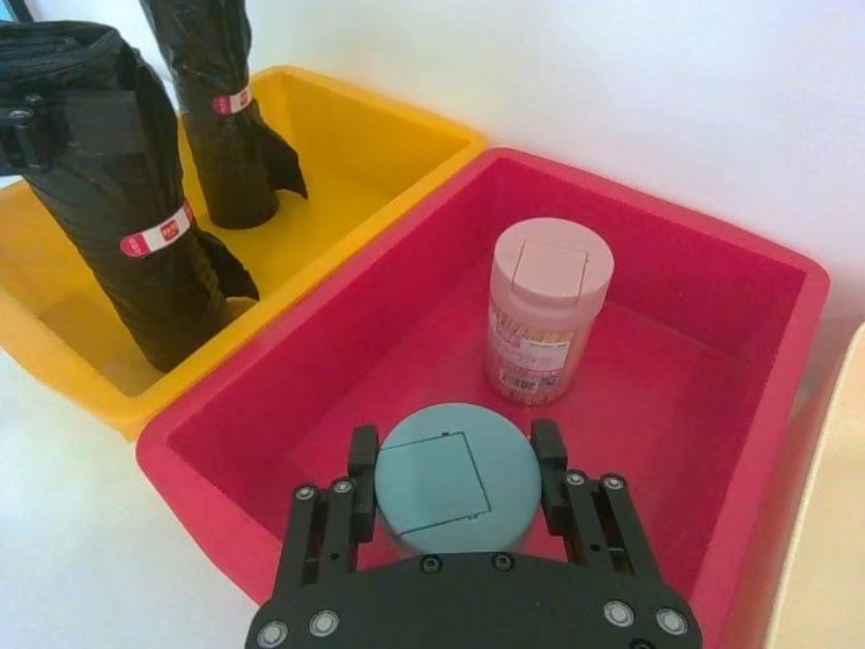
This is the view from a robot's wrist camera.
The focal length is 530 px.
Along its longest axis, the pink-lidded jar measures 3 inches.
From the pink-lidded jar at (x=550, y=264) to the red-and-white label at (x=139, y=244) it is 6 inches.
